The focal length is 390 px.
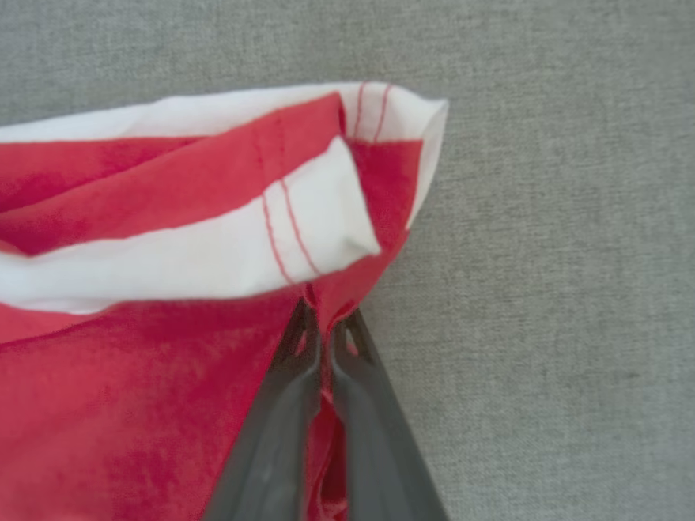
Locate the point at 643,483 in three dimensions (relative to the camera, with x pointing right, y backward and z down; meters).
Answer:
(0.091, -0.117, 0.069)

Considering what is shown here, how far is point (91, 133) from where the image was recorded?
11.4 cm

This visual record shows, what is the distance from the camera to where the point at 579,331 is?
0.114 metres

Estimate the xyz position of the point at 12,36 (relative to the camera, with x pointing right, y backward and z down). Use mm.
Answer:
(-108, -117, -72)

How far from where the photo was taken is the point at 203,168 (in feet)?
0.348

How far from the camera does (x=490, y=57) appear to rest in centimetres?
11.3

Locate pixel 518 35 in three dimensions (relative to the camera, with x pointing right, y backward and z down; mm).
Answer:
(50, -113, -66)

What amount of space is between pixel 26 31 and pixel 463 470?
195mm

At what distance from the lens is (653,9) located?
4.47 inches

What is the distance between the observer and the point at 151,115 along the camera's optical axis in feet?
0.373

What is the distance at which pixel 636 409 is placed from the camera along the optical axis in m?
0.115

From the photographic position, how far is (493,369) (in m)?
0.115

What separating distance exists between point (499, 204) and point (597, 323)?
0.150 ft

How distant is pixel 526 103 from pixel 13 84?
0.522 feet

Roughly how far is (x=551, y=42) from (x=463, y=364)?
0.323 feet

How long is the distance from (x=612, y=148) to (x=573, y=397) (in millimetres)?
75

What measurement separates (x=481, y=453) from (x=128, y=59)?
0.162m

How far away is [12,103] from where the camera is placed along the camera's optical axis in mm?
116
